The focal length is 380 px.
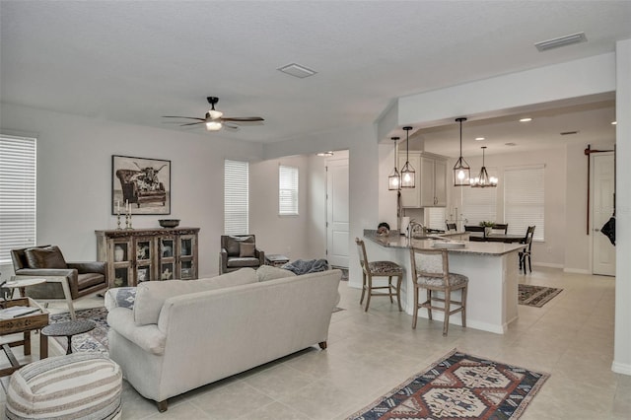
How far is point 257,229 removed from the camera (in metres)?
8.16

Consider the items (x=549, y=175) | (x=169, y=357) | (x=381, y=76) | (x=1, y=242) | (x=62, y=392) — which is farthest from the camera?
(x=549, y=175)

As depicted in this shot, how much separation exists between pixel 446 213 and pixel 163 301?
8639mm

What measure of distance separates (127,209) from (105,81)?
2.47 meters

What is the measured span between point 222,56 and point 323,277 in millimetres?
2226

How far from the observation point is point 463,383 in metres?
2.99

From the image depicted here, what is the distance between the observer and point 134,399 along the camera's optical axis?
275 centimetres

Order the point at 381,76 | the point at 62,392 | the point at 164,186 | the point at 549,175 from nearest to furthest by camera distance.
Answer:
1. the point at 62,392
2. the point at 381,76
3. the point at 164,186
4. the point at 549,175

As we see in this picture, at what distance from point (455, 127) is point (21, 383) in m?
6.45

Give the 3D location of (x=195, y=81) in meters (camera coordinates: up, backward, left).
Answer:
(1.42, -4.16, 1.32)

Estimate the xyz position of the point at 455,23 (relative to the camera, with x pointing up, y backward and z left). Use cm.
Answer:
(140, -283, -105)

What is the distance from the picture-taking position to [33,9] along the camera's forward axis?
2625 millimetres

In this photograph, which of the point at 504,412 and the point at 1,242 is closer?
the point at 504,412

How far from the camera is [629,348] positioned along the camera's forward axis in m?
3.14

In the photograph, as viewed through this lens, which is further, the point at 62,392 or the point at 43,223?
the point at 43,223

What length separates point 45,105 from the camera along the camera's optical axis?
5.20 meters

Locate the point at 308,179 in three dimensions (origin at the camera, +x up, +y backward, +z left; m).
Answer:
(0.75, -9.35, 0.18)

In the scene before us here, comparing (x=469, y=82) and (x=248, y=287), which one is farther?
(x=469, y=82)

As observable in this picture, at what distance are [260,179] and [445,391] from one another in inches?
242

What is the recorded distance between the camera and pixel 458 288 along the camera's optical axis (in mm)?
4223

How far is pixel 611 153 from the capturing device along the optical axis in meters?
7.61

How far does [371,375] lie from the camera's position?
3127mm

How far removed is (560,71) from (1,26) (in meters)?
4.81
